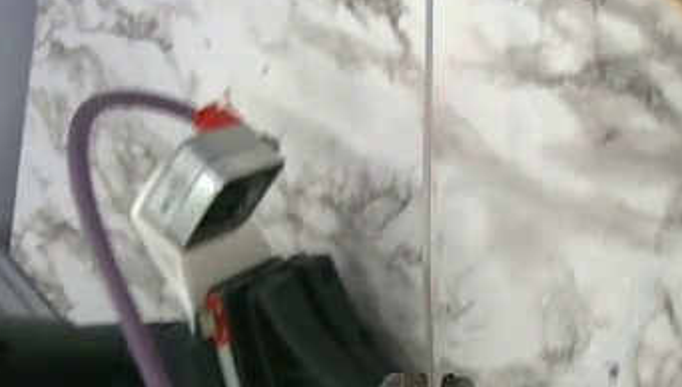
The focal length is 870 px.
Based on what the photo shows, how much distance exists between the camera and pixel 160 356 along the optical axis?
37.7cm

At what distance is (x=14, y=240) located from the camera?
0.714 m

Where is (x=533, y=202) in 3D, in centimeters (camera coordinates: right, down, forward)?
(7.4, 0.3, 32.5)

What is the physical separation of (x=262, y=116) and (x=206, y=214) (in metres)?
0.133

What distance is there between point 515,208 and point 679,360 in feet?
0.286

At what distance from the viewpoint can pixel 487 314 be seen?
1.125ft

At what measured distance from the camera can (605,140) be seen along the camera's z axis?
0.984 feet

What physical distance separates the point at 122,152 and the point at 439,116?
0.274 m

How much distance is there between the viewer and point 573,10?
0.310 metres

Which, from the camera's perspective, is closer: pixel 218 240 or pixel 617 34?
pixel 617 34

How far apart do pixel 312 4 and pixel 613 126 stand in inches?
7.00

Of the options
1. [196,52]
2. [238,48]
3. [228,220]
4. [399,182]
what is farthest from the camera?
[196,52]

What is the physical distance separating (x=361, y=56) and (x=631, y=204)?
0.153 meters

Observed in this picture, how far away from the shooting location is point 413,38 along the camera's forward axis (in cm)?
37.2

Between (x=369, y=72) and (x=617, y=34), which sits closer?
(x=617, y=34)

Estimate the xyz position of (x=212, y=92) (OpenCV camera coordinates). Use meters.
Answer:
(-0.067, -0.053, 0.493)

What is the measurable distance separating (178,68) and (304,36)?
4.53 inches

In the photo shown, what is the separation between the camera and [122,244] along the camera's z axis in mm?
580

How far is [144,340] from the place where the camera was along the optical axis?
1.253ft

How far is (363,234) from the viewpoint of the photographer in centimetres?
39.9

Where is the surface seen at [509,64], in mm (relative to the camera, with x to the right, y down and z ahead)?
(65, -49, 333)

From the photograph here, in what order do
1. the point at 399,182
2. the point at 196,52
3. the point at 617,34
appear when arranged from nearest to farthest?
1. the point at 617,34
2. the point at 399,182
3. the point at 196,52
